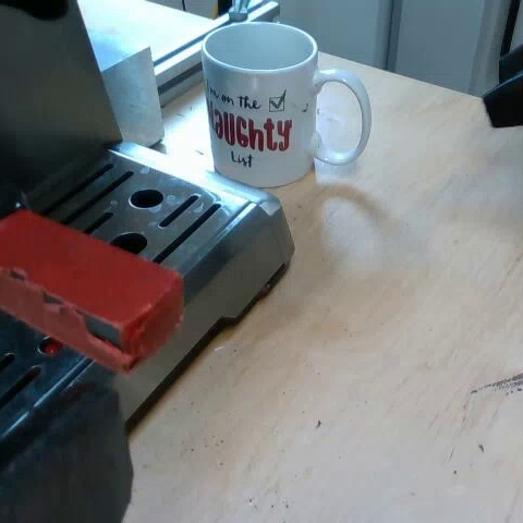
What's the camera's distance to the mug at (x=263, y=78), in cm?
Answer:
About 43.9 cm from the camera.
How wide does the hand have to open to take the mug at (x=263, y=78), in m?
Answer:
Probably around 0.115 m.
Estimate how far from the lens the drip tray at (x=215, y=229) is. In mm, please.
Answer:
371 mm from the camera.
